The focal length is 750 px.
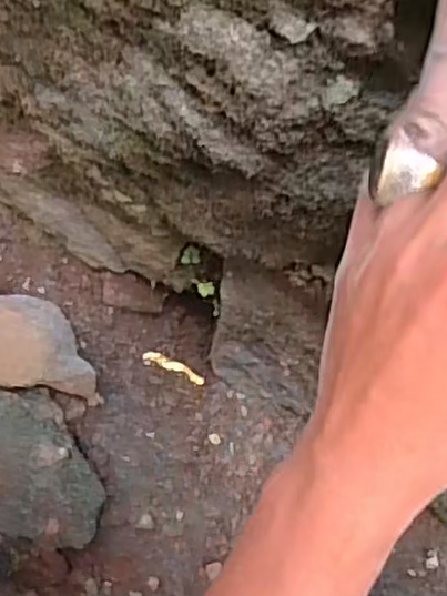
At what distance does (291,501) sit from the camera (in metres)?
0.279

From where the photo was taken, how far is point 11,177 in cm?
58.4

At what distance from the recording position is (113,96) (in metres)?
0.405

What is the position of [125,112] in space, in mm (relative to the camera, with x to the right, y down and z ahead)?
(-52, -92, 405)

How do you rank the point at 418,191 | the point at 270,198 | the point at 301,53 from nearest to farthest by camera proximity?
the point at 418,191
the point at 301,53
the point at 270,198

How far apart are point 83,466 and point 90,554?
8.2 cm

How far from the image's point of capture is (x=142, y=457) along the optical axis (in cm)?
59.6

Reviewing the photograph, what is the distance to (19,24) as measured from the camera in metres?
0.393

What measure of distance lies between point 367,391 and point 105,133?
0.230 metres

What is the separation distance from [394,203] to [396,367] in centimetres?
5.7

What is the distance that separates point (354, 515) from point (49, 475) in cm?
34.4

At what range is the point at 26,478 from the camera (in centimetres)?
55.6

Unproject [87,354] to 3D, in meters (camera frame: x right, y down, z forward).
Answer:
(-0.114, 0.047, 0.620)

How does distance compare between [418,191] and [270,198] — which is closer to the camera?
[418,191]

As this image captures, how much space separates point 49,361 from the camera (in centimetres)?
53.9

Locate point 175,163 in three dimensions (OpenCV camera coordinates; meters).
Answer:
(-0.027, -0.069, 0.420)

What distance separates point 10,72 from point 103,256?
20.6 cm

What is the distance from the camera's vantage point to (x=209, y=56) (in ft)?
1.135

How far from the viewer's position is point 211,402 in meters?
0.631

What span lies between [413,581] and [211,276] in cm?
29.9

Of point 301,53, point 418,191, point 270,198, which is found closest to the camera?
point 418,191
